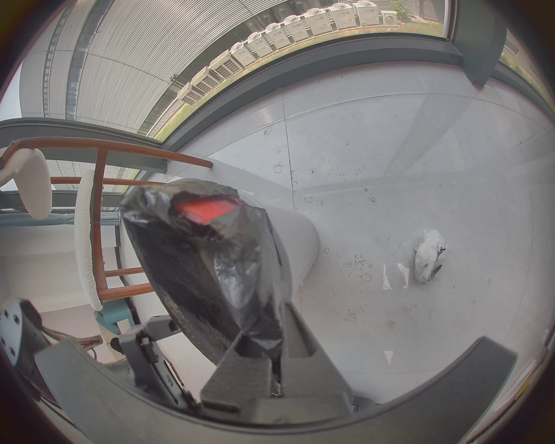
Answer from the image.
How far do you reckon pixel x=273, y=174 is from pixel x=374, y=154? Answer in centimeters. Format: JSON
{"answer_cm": 26.6}

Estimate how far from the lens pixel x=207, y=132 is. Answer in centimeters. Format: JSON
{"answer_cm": 55.0}

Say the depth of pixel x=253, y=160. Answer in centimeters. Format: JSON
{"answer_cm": 44.4}

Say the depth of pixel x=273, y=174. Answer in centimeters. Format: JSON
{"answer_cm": 41.3}

